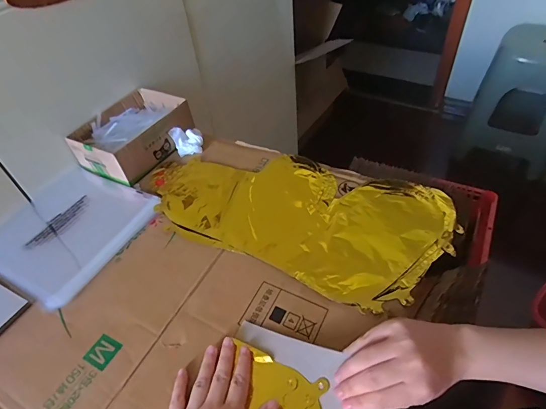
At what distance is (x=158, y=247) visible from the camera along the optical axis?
1.716 feet

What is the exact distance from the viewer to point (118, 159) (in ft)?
1.903

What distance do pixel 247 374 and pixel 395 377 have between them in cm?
15.2

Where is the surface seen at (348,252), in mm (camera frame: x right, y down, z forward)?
(102, 66, 490)

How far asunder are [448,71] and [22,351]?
227.6 centimetres

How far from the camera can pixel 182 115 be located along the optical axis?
674 mm

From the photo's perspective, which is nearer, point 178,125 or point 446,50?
point 178,125

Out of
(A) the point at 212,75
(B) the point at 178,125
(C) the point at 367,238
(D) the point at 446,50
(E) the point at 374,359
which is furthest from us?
(D) the point at 446,50

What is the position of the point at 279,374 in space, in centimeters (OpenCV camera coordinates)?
(0.7, 18.0, 38.5)

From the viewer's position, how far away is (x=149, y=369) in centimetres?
40.6

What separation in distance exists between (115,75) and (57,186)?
0.246 metres

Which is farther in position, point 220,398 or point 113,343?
point 113,343

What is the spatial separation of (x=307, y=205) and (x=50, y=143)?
0.485m

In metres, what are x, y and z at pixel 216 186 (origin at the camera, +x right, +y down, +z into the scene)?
(-0.092, -0.030, 0.595)

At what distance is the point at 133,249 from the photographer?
1.728ft

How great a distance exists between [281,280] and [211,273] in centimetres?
9.4

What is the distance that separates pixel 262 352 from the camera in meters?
0.404

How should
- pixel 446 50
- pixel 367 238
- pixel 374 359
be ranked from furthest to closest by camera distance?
1. pixel 446 50
2. pixel 367 238
3. pixel 374 359

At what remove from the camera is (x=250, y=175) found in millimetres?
604

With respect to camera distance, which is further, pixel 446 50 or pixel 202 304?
pixel 446 50

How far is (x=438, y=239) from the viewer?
1.644 feet

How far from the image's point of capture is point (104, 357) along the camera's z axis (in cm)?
41.9

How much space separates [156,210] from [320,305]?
29.7 cm
